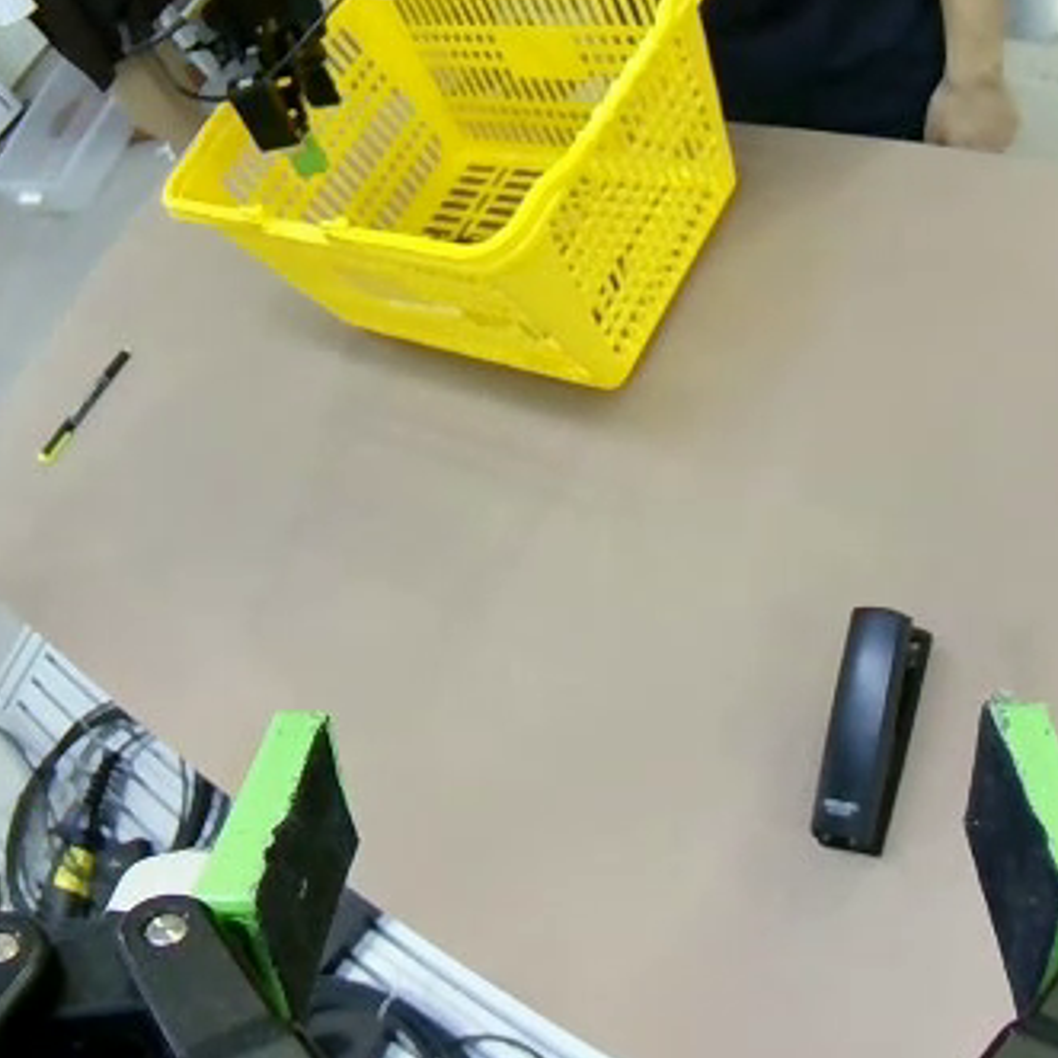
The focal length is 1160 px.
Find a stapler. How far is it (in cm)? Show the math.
Position in the image: (864, 727)
Opposite edges: (843, 848), (895, 610)
Span in the image = sqrt((895 - 843)^2 + (848 - 610)^2) = 244 px
True span ≈ 11.6 cm
Distance = focal length * true span / span in the image = 1160 * 11.6 / 244 = 55.1 cm
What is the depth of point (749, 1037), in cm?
50.2
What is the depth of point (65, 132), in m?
3.292
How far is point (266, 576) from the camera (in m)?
0.793
